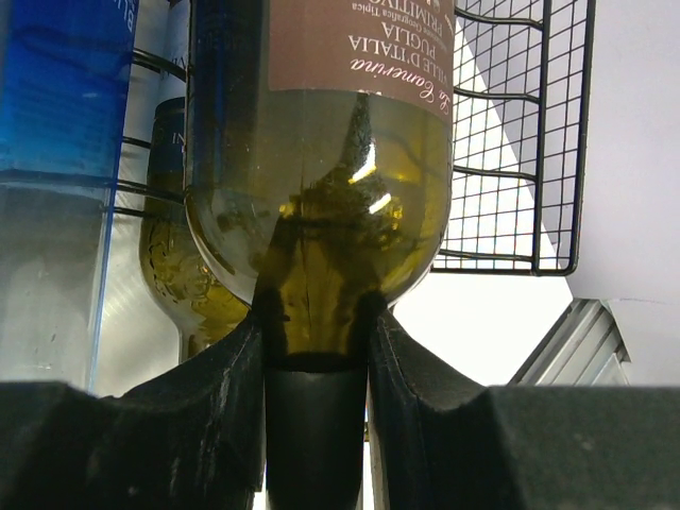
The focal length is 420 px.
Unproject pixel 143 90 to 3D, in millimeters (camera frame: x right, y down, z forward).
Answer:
(-109, -92, 225)

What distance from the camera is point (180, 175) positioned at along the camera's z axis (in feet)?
0.567

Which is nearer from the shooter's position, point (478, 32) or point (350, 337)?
point (350, 337)

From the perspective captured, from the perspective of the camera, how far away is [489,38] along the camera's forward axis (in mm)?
360

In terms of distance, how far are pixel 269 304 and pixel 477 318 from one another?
0.291m

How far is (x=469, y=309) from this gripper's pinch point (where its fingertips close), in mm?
241

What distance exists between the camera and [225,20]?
0.338 ft

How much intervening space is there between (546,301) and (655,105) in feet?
0.634

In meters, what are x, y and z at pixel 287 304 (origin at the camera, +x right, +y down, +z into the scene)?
(-0.015, 0.012, 0.110)

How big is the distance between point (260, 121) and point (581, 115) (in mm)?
164

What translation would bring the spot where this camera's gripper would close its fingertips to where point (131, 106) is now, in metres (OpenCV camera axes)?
(-0.108, -0.101, 0.073)

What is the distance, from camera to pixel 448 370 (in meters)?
0.087

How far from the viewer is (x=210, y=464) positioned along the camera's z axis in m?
0.062

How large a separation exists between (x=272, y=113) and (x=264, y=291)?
4.5cm

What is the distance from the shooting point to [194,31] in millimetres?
112

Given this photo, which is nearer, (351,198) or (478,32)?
(351,198)

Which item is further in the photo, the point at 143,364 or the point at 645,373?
the point at 645,373

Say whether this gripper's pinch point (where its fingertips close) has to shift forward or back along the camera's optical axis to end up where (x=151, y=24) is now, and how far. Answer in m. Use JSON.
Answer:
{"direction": "forward", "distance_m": 0.072}

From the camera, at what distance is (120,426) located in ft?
0.138

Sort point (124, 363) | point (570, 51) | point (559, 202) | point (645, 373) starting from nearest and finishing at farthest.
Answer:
1. point (124, 363)
2. point (570, 51)
3. point (559, 202)
4. point (645, 373)

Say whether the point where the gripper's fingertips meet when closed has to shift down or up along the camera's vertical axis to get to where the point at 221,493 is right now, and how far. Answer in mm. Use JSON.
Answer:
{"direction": "down", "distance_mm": 22}

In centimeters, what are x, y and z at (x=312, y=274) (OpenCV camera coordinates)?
(-0.8, 0.4, 10.6)

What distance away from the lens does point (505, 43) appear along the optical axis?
0.358 m

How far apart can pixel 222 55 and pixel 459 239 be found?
10.84 inches

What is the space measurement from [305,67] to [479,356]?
326 millimetres

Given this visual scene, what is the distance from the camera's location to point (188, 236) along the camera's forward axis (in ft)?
0.586

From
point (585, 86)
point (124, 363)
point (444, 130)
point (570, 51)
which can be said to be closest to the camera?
point (444, 130)
